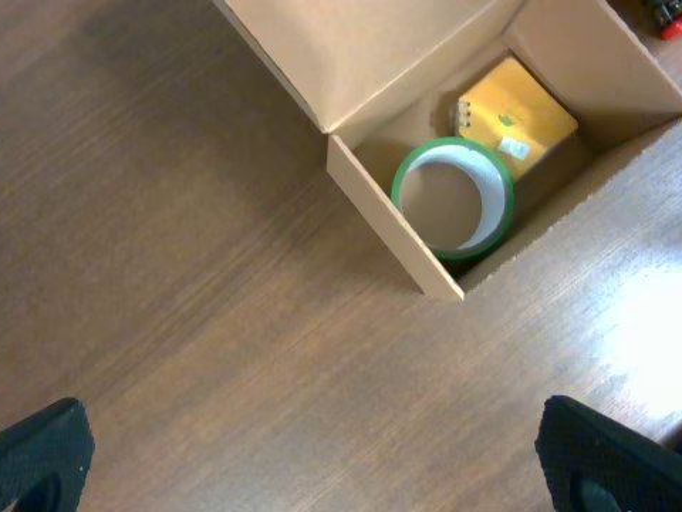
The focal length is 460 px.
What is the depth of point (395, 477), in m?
0.378
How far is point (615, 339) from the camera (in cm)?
37.9
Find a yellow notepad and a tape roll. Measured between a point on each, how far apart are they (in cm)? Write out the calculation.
Yellow notepad: at (510, 115), depth ≈ 36.2 cm
Tape roll: at (453, 151), depth ≈ 34.8 cm
Gap across the image ≈ 5.9 cm
Depth gap = 36.2 - 34.8 = 1.4 cm
Straight-line distance = √(gap across the image² + depth gap²) = √(5.9² + 1.4²) = 6.1 cm
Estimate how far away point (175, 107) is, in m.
0.395
